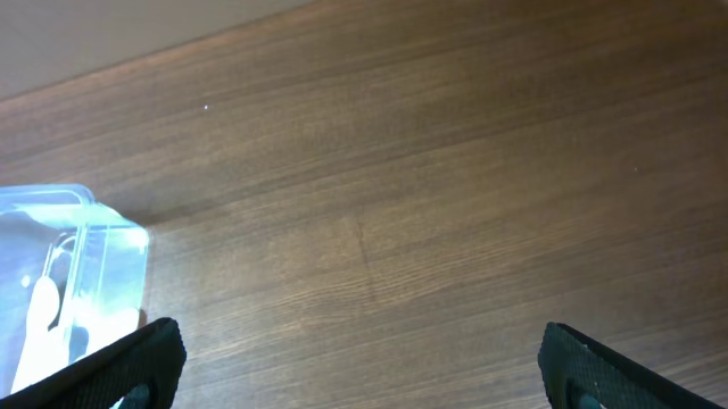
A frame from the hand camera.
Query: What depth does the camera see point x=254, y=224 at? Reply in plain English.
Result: Somewhere near 38.6 centimetres.
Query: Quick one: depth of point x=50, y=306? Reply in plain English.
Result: About 36.7 centimetres from the camera.
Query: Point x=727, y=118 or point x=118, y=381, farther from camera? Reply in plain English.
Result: Point x=727, y=118 is further.
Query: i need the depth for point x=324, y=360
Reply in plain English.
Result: Roughly 33.9 centimetres from the viewpoint.
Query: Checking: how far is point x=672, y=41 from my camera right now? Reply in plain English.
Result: It's about 41.8 centimetres away.
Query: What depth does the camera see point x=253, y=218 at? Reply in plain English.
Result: It's about 38.8 centimetres away.
